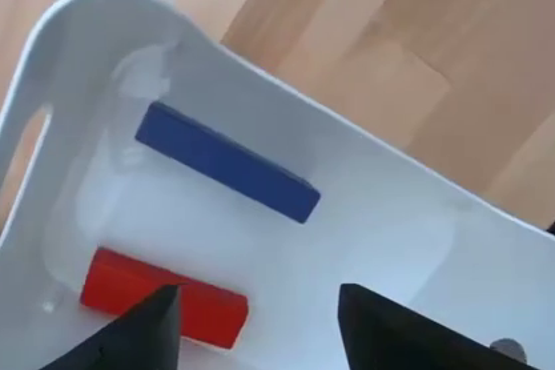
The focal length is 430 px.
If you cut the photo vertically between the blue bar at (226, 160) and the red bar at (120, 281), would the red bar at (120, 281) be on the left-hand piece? yes
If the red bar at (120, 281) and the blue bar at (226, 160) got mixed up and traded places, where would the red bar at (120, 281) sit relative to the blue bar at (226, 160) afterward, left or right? right
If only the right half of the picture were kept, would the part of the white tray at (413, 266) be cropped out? no
